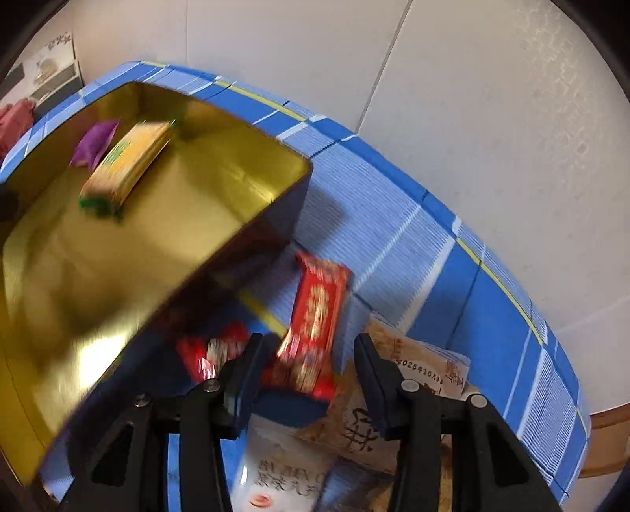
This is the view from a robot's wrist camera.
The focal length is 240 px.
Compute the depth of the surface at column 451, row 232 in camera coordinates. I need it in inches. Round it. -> Roughly 8 in from the viewpoint.
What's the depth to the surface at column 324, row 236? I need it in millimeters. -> About 165 mm.
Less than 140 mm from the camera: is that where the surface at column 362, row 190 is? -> No
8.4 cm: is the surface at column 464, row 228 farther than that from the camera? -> Yes
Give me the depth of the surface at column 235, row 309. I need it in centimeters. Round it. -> Estimated at 13 cm.
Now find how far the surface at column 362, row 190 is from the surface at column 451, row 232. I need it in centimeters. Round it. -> Around 9 cm, point to point.
